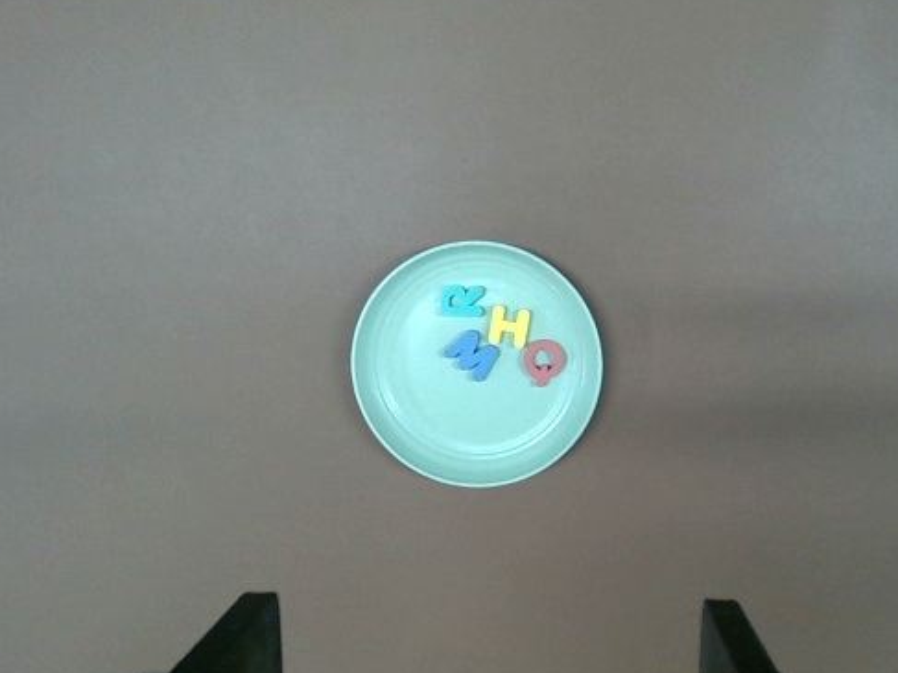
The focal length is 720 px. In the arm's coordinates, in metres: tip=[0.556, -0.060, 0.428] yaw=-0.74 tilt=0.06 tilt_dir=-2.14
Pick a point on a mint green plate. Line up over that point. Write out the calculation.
Mint green plate: at (463, 430)
Spot straight below the gripper: (519, 363)
Offset right in the picture ~ -0.047 m
Offset up in the picture ~ -0.055 m
Picture right, in the arm's axes = (cos(yaw), sin(yaw)) = (cos(-0.74), sin(-0.74)) = (0.738, -0.674)
Picture up, in the arm's axes = (-sin(yaw), cos(yaw)) = (0.674, 0.738)
Move = offset right * picture right + offset up * picture up = -0.047 * (0.738, -0.674) + (-0.055) * (0.674, 0.738) = (-0.072, -0.009) m
Goal = tip + move = (0.556, -0.060) + (-0.072, -0.009) = (0.484, -0.069) m
Distance to move = sqrt((-0.072)**2 + (-0.009)**2) = 0.073 m
Lined up before the move (within 0.02 m)? 0.073 >= 0.02, so no
